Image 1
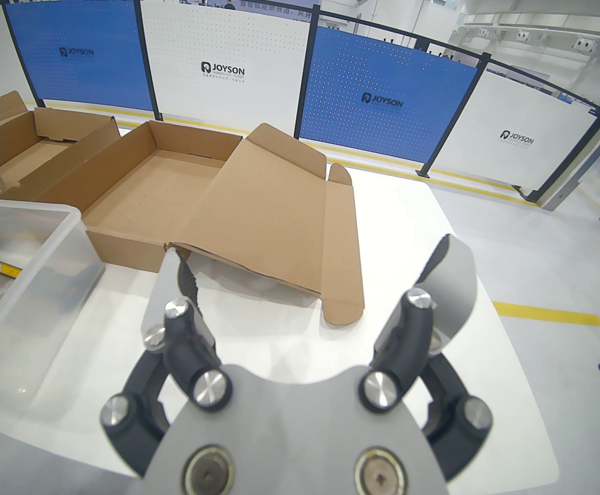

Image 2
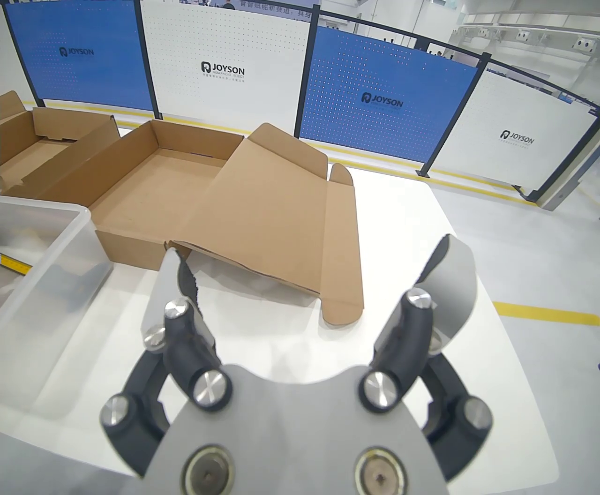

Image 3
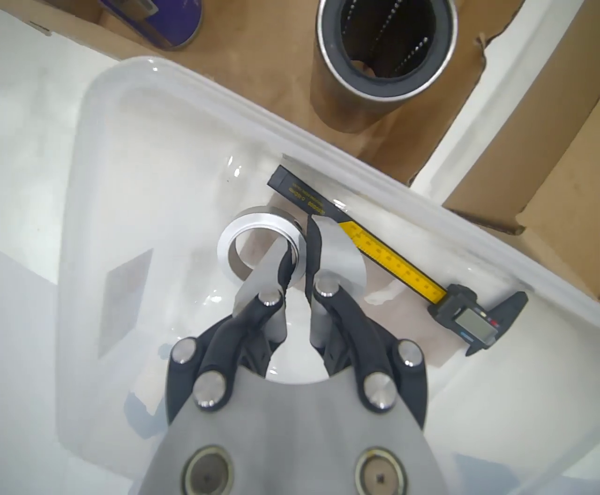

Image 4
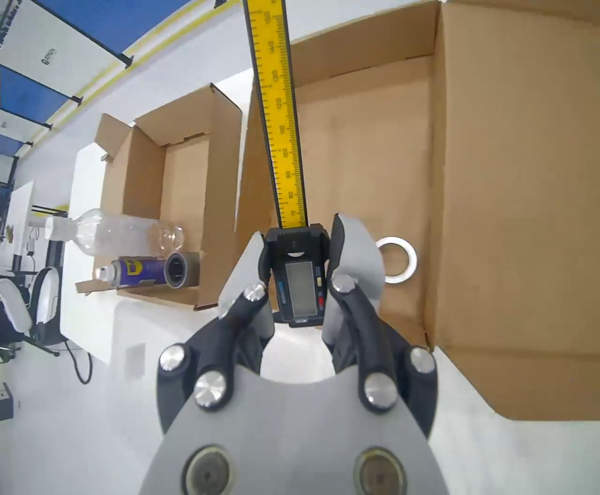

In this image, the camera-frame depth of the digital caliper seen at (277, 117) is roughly 10.4cm.
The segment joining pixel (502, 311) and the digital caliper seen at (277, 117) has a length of 19.9cm.
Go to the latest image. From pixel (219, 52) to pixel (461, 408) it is 226.7cm.
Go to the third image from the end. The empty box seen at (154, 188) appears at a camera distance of 41.8cm.
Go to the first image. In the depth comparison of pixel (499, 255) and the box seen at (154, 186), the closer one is the box seen at (154, 186).
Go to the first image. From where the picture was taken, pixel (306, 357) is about 26.4cm away.
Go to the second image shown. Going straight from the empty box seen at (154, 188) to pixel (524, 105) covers 297.0cm.
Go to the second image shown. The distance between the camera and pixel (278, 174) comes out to 44.4cm.
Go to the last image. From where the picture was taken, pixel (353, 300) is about 8.0cm away.
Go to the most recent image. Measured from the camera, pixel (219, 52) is 163.0cm away.
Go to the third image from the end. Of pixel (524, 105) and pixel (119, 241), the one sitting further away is pixel (524, 105).
